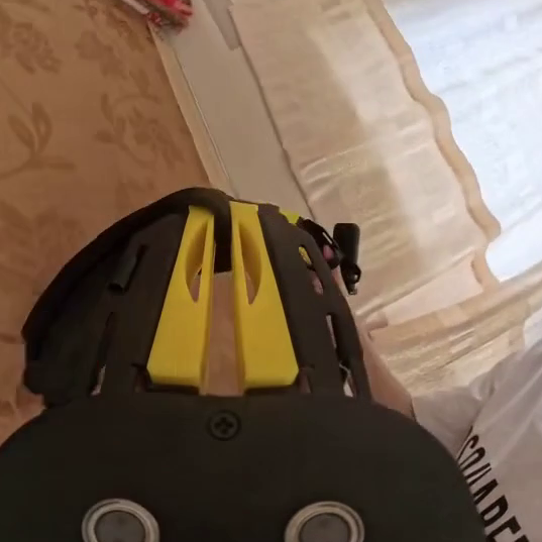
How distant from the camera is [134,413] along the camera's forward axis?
5.3cm

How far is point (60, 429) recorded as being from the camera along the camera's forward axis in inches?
1.81

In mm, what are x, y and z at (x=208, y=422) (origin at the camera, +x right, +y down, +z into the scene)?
(-12, 32, 55)

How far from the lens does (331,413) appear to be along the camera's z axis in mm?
59

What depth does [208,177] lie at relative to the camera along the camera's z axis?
2.728ft

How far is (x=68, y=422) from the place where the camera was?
0.05 metres

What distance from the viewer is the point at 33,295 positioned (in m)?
0.26

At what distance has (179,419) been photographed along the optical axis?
0.177 feet

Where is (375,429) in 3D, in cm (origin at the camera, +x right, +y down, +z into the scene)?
(2.3, 3.5, 5.7)

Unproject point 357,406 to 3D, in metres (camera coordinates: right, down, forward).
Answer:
(0.020, 0.031, 0.061)

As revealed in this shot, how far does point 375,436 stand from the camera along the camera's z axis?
0.184 ft

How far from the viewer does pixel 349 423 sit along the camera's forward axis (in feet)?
0.19
